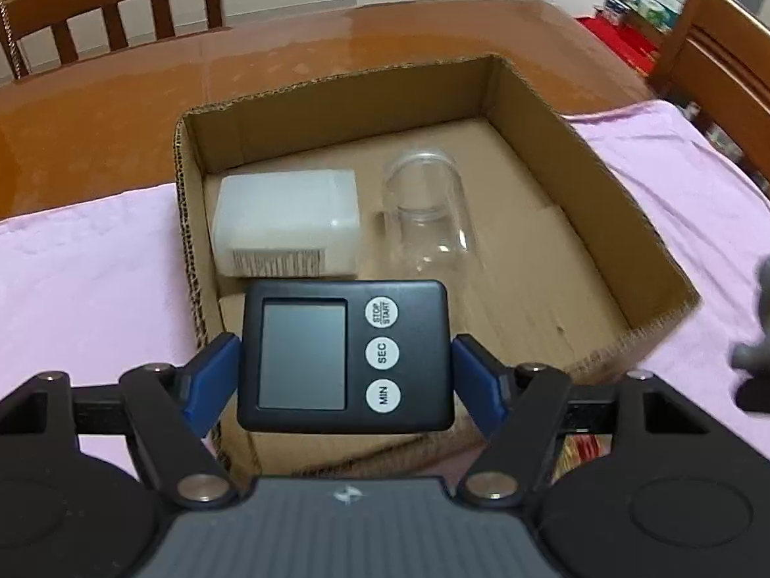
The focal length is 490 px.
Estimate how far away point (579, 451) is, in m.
0.20
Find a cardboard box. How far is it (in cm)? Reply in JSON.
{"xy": [577, 288], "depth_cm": 29.8}
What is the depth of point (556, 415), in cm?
8.1
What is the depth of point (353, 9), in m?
0.57
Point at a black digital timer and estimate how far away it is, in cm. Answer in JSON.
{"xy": [336, 355], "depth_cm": 13.5}
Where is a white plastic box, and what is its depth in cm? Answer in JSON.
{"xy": [288, 222], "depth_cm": 27.5}
